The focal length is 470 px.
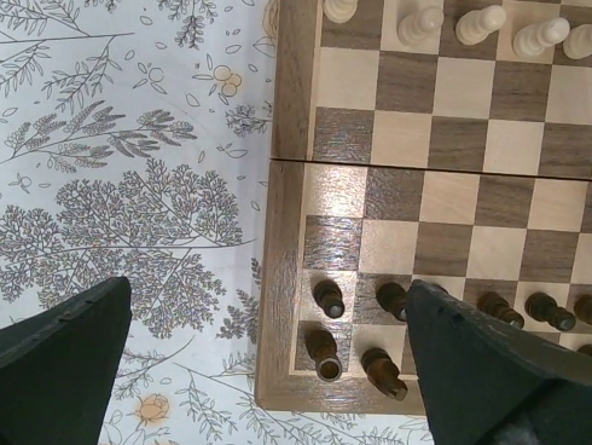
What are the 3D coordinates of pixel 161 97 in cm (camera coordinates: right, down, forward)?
(-7.6, -7.0, 26.2)

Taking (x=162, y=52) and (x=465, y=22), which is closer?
(x=465, y=22)

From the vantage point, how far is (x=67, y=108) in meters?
0.26

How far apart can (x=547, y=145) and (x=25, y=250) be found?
0.986 feet

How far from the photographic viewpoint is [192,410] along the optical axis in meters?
0.29

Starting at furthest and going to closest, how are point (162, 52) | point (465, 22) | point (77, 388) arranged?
point (162, 52) → point (465, 22) → point (77, 388)

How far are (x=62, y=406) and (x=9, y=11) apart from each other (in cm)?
24.0

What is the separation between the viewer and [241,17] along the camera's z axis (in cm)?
25.9

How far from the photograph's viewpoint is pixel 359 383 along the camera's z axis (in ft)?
0.90

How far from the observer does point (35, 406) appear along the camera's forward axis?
0.285 ft

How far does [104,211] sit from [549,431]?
0.820 feet

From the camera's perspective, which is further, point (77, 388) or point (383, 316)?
point (383, 316)

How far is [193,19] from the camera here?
257 millimetres

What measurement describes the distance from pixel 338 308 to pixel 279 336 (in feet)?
0.15

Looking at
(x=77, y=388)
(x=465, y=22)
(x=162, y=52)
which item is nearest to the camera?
(x=77, y=388)

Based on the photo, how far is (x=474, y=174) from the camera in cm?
25.8

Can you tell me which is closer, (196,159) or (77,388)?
(77,388)

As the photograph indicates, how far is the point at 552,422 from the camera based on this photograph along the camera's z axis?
73 mm

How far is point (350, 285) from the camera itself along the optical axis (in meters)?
0.26

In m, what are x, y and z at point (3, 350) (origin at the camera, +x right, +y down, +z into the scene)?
(-0.054, 0.024, 0.083)

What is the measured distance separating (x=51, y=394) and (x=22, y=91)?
221mm

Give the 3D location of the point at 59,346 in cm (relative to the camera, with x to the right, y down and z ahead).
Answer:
(-5.0, 2.6, 9.7)

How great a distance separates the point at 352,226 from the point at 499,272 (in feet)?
0.29
